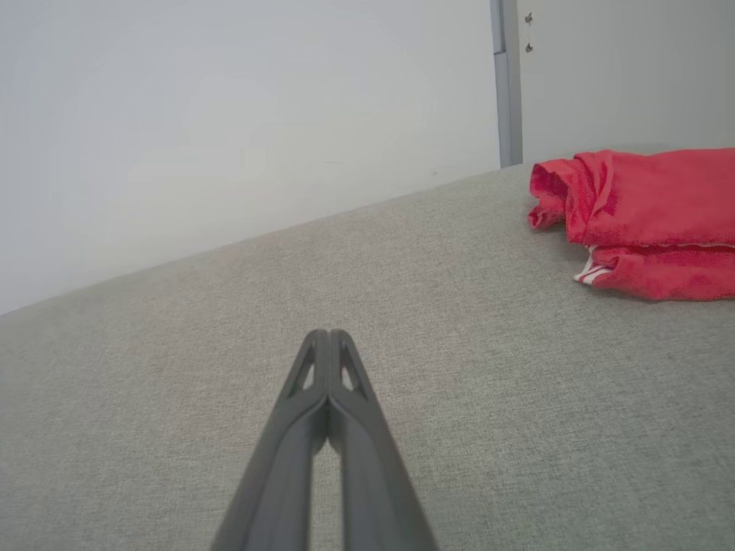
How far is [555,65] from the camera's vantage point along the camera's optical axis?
64.4 centimetres

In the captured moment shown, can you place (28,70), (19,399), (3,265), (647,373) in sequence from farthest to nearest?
1. (3,265)
2. (28,70)
3. (19,399)
4. (647,373)

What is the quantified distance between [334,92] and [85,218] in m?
0.45

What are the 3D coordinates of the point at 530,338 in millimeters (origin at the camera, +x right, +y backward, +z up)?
(93, -228, -36)

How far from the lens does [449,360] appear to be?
228 millimetres

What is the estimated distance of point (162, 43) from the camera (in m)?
0.47

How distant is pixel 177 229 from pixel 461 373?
1.826ft

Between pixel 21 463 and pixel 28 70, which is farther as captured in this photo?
pixel 28 70

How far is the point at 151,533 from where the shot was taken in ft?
0.60

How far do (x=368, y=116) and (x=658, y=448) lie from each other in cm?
52.3

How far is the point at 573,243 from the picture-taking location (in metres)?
0.29

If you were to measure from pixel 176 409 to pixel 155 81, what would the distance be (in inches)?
19.01

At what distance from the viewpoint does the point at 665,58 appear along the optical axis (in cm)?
65.8

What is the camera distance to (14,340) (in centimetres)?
40.3

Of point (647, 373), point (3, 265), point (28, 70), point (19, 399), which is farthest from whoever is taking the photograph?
point (3, 265)

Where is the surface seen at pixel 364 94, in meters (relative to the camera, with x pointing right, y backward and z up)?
(-0.005, -0.555, 0.266)

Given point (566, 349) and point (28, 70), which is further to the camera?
point (28, 70)

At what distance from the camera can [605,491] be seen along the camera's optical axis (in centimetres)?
16.4

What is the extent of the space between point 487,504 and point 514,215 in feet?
0.80

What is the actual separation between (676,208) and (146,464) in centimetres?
37.1

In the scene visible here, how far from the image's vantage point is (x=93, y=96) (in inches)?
19.36

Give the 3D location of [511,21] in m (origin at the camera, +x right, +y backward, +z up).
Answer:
(0.217, -0.587, 0.384)

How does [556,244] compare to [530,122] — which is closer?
[556,244]
